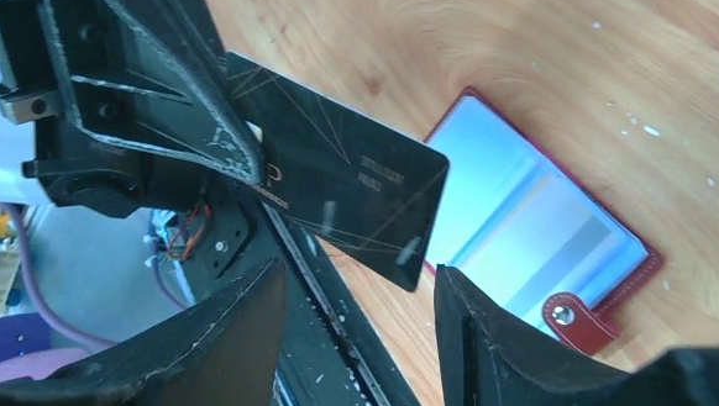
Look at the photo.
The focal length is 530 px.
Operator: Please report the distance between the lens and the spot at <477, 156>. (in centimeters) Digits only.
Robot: 32.1
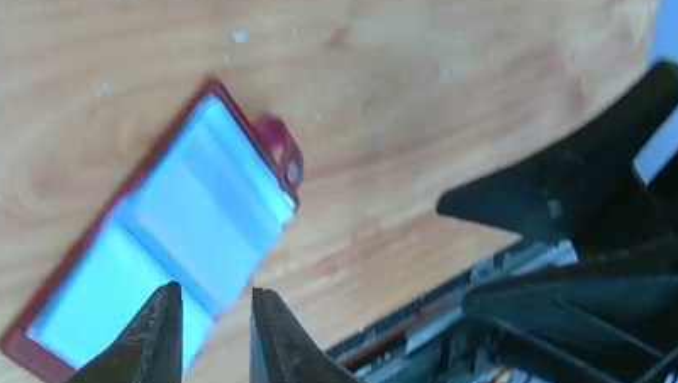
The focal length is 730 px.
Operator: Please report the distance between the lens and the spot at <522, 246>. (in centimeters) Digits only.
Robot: 69.4
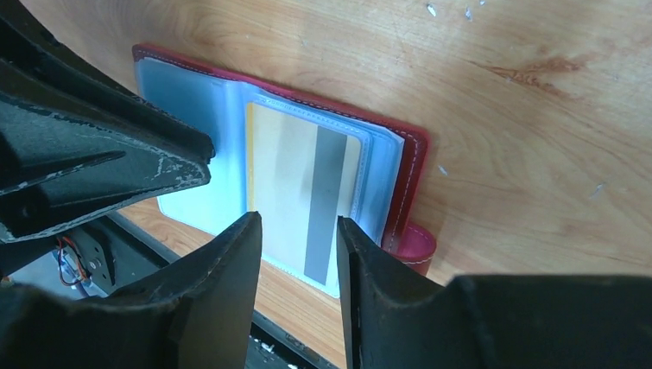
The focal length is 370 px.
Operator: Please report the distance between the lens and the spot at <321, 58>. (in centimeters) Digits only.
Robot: 13.9
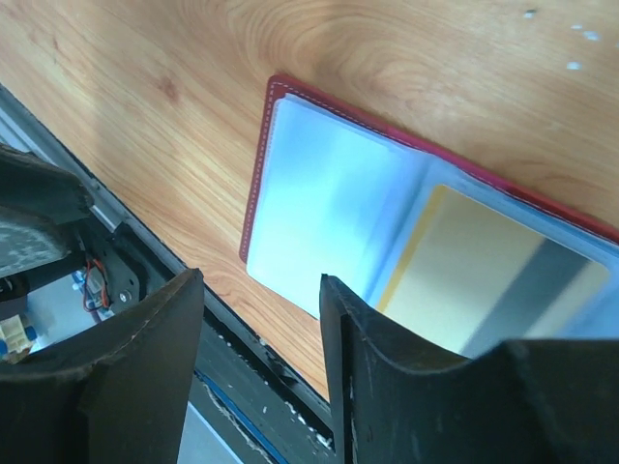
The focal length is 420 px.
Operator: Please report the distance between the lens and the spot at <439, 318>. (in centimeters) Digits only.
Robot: 16.2
